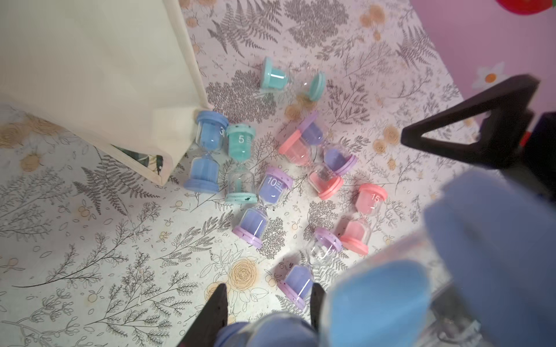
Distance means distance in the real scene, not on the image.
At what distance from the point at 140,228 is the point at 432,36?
725mm

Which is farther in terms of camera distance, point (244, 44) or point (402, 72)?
point (402, 72)

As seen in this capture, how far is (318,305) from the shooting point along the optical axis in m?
0.078

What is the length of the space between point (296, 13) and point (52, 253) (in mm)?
498

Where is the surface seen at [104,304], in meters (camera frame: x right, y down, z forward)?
(-0.194, 0.137, 0.226)

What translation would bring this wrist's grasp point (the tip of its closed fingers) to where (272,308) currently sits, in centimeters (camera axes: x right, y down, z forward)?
(0.2, 11.7, 17.4)

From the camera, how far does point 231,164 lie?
11.38 inches

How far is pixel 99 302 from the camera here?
225 mm

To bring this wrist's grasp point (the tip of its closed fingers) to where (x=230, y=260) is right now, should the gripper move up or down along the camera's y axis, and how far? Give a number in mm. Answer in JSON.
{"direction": "down", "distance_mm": 53}

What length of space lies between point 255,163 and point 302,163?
7.1cm

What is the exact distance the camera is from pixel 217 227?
0.270 m

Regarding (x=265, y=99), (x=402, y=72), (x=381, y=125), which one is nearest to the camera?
(x=265, y=99)

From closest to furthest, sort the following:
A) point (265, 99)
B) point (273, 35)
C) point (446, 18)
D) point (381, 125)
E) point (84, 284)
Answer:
point (84, 284) < point (265, 99) < point (273, 35) < point (381, 125) < point (446, 18)

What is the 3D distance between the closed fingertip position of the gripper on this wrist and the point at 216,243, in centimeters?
18.9

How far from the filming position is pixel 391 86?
39.0cm

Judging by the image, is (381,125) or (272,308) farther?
(381,125)

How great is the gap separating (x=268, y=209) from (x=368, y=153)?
207 mm

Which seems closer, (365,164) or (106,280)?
(106,280)

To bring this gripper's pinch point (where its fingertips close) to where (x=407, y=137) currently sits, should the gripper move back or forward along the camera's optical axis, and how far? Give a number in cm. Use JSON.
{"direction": "forward", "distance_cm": 9.3}

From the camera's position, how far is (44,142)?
0.239 m

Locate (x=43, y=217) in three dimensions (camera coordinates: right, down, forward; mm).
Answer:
(-267, 41, 227)

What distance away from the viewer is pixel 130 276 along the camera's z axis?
23.6cm

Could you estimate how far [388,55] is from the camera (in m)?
0.402

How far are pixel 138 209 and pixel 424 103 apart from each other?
0.546 meters

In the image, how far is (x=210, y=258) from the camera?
0.855 ft

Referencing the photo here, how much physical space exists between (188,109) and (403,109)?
0.399m

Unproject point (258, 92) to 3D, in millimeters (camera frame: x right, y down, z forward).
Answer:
(-22, -134, 319)
